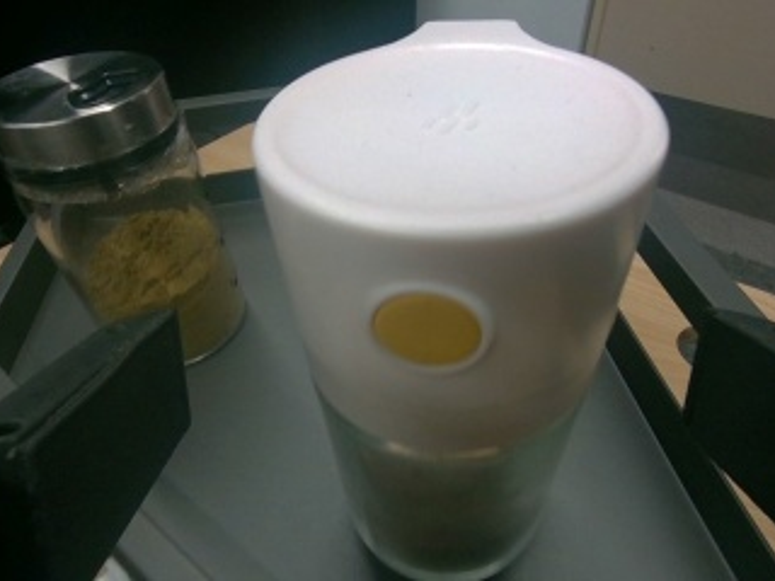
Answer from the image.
- Measure the width of the jar from the image. I need it in cm. Round it. Format: JSON
- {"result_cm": 5}
- What's the camera's distance to the jar, in cm? Round it. Format: JSON
- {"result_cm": 14}
- How long is the jar, measured along its longest visible side, in cm? Round it. Format: JSON
- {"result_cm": 11}
